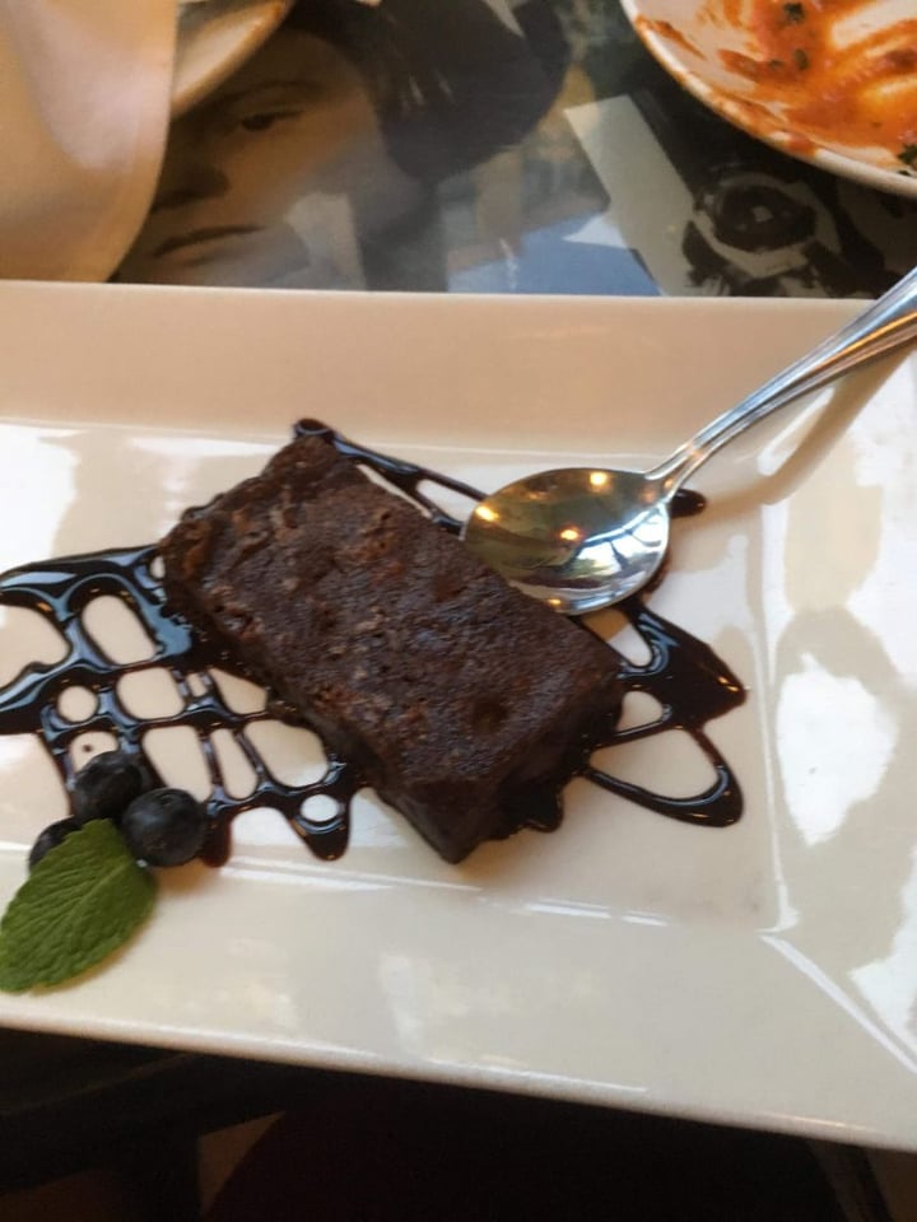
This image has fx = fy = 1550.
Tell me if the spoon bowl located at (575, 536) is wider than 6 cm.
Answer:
no
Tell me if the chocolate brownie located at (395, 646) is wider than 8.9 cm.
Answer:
no
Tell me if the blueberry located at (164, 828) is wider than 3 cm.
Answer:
no
